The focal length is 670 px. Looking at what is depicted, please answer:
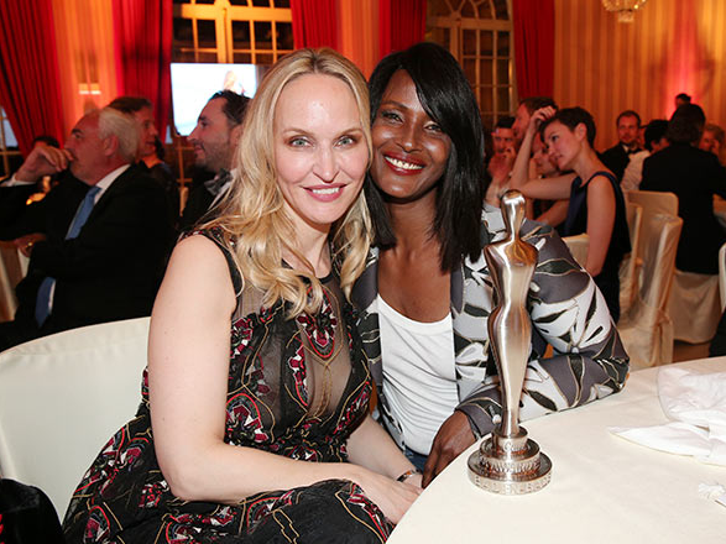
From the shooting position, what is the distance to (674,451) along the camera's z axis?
103 centimetres

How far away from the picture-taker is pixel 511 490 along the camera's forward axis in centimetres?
94

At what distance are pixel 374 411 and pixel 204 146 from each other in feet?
6.82

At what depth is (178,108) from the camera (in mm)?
8553

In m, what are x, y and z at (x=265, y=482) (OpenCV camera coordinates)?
(-0.18, 0.39, 1.26)

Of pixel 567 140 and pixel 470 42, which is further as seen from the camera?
pixel 470 42

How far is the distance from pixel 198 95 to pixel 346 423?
7.76 m

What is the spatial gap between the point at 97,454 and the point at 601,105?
419 inches

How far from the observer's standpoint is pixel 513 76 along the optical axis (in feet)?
33.8

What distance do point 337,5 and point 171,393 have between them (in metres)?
8.67

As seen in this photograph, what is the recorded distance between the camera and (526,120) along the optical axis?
4.57 m

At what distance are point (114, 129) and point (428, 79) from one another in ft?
7.18

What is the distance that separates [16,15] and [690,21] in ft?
32.4

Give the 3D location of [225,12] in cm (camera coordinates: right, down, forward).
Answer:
(-175, -331, 861)

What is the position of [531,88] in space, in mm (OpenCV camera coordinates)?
(2544, -2778, 10180)

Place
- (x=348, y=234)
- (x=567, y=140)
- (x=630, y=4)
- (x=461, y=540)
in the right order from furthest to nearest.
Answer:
(x=630, y=4), (x=567, y=140), (x=348, y=234), (x=461, y=540)

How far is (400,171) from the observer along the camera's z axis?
5.47ft

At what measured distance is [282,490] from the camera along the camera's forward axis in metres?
1.25

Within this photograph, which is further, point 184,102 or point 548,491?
point 184,102

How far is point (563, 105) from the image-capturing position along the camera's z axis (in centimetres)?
1060

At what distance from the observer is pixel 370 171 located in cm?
174

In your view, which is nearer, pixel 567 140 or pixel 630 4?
pixel 567 140

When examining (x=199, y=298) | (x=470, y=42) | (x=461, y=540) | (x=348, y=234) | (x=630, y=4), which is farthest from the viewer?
(x=470, y=42)
